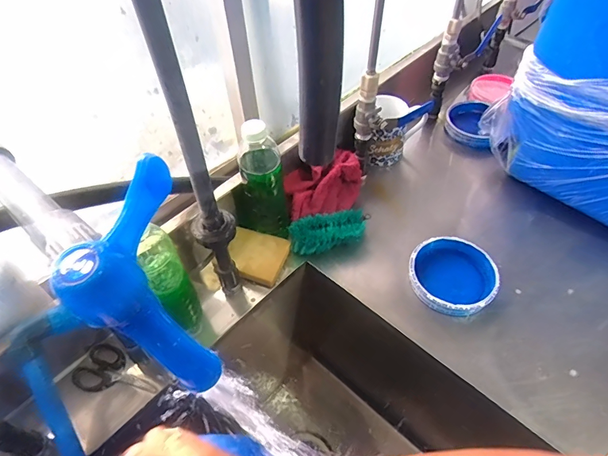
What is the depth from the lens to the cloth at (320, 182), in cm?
68.7
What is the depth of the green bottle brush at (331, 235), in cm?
65.1
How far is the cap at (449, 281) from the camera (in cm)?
59.0
